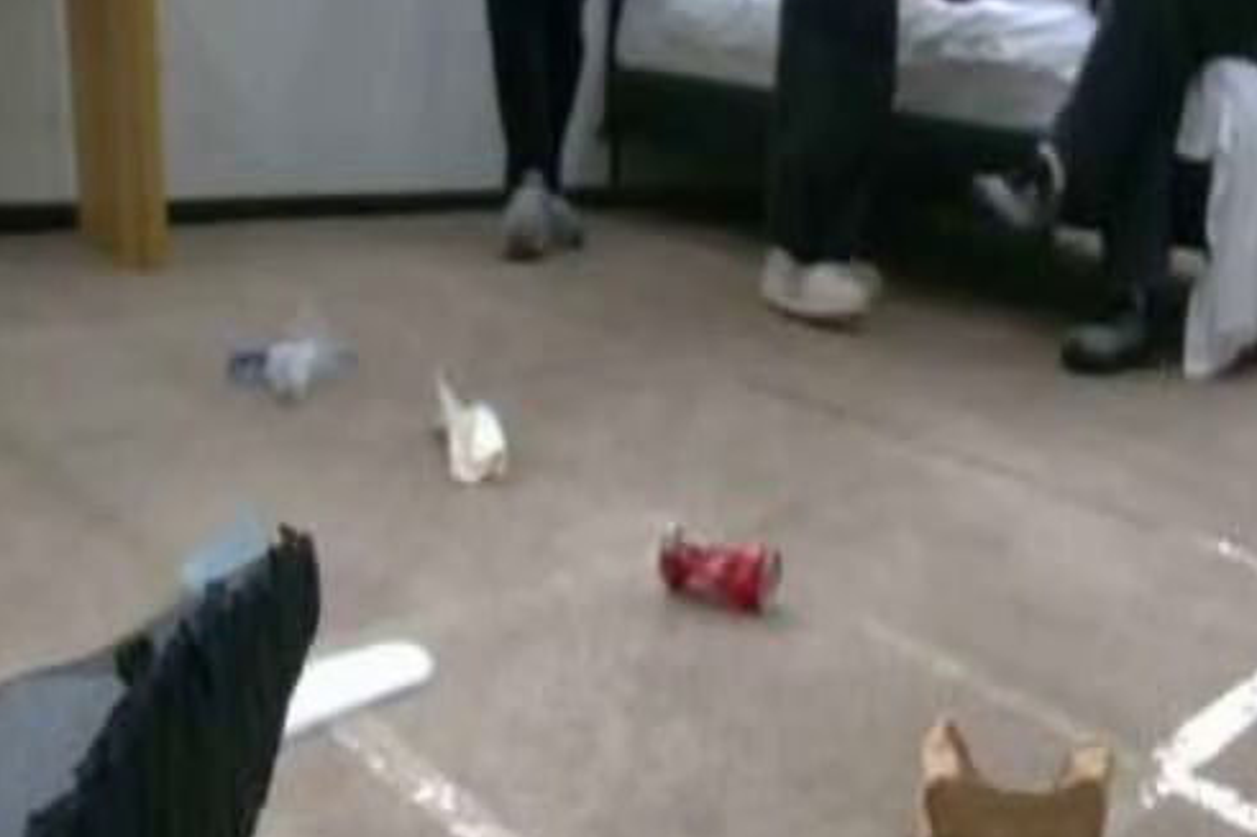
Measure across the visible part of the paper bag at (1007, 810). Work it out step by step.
Real span ≈ 14.0 cm
Opposite edges: (919, 800), (1107, 822)
Span in the image = √((1107 − 919)² + (822 − 800)²) = 189 px
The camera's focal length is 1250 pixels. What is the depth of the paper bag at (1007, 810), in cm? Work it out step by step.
Depth = focal length × real span / span in the image = 1250 × 14.0 / 189 = 92.6 cm
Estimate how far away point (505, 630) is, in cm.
127.5
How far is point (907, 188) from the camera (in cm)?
320.3
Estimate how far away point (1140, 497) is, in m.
1.865
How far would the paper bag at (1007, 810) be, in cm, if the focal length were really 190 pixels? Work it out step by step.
Depth = focal length × real span / span in the image = 190 × 14.0 / 189 = 14.1 cm
